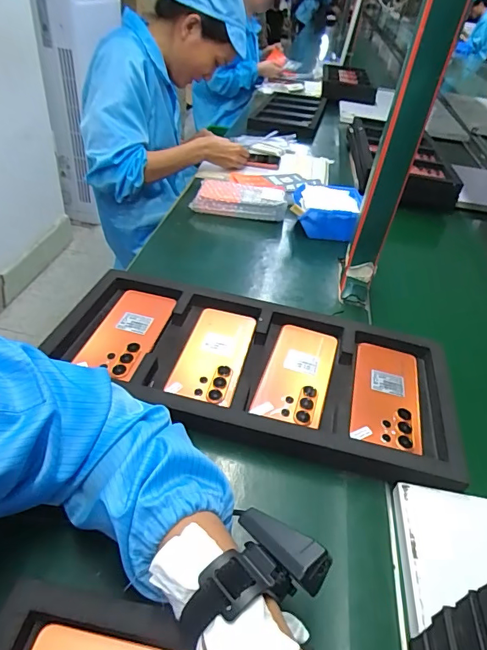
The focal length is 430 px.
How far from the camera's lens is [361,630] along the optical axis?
0.34m

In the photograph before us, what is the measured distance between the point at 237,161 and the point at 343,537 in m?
0.87

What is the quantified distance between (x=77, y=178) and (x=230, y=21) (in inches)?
56.30

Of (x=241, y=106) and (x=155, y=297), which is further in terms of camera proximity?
(x=241, y=106)

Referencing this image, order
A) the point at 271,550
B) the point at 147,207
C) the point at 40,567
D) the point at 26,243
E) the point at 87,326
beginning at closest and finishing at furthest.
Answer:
the point at 271,550 < the point at 40,567 < the point at 87,326 < the point at 147,207 < the point at 26,243

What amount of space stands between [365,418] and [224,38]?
93.9 cm

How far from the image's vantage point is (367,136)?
1.24 metres

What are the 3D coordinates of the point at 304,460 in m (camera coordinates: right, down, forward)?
(0.064, 0.142, 0.457)

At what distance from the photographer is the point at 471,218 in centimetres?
105.2

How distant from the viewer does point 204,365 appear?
52.3 centimetres

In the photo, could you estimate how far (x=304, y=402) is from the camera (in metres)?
0.49

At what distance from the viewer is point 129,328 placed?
1.852 ft

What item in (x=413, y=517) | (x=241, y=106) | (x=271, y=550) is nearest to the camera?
(x=271, y=550)

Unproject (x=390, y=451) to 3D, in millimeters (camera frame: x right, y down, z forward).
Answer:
(150, 128, 442)

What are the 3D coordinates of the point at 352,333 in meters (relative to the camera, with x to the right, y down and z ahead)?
(0.147, 0.012, 0.587)

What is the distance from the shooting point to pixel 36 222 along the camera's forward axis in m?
1.75

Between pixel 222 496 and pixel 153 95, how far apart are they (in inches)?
36.73

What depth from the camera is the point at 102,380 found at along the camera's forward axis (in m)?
0.39

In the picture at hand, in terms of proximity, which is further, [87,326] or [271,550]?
[87,326]

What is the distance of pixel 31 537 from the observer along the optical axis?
0.37 m

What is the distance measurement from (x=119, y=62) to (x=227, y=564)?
973 mm

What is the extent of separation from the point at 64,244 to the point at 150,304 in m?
1.65

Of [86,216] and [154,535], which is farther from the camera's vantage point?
[86,216]
